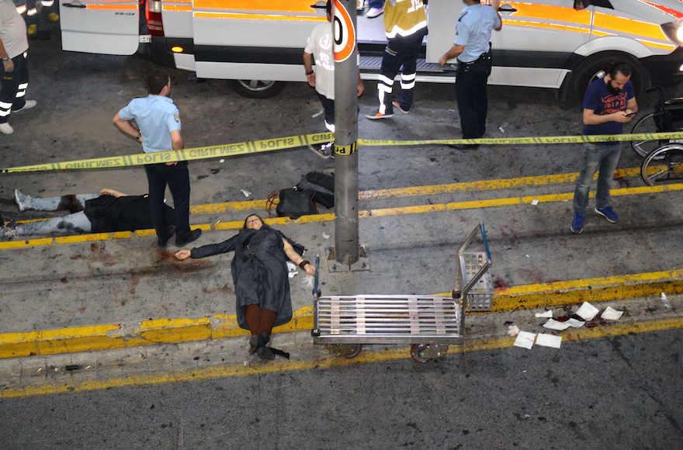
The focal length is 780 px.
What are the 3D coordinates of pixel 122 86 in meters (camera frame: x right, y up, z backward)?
(-2.95, 1.86, -10.45)

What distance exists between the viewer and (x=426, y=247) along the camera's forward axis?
721 centimetres

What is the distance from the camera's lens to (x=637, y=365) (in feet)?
20.0

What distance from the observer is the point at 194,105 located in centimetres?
999

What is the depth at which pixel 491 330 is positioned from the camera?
6.55 meters

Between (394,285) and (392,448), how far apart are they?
5.53ft

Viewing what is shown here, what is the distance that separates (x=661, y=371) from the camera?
6.04 meters

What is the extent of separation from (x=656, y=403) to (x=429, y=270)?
2.16 meters

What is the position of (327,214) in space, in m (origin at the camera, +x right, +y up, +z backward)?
(-0.13, 0.10, -7.62)

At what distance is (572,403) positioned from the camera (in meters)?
5.79

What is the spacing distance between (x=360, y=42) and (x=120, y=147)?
325cm

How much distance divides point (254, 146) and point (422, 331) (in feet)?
8.02

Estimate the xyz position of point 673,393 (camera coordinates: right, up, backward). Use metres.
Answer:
(2.49, -1.27, -5.82)

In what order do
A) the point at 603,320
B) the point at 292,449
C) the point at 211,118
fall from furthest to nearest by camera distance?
the point at 211,118 → the point at 603,320 → the point at 292,449

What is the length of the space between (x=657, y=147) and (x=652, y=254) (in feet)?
4.49

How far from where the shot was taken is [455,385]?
5.99 metres

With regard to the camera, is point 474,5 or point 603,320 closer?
point 603,320

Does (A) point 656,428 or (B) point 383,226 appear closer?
(A) point 656,428

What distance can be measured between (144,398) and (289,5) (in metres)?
4.97

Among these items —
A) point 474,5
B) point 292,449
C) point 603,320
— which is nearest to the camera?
point 292,449

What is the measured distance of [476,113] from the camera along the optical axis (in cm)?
880

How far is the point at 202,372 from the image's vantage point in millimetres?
6215
